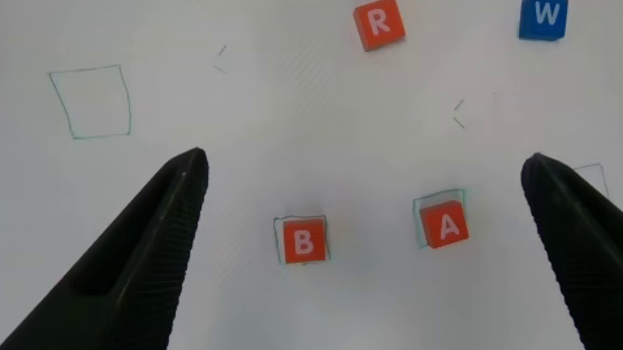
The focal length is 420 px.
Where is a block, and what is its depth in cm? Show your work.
Location: (379, 20)
Opposite edges: (358, 30), (400, 16)
Span in pixels = √((400 − 358)² + (30 − 16)²) = 44 px
Actual span ≈ 3.2 cm
Distance = focal length × actual span ÷ span in pixels = 420 × 3.2 ÷ 44 = 30.5 cm
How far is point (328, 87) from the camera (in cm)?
31.7
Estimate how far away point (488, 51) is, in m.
0.328
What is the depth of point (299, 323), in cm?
32.9
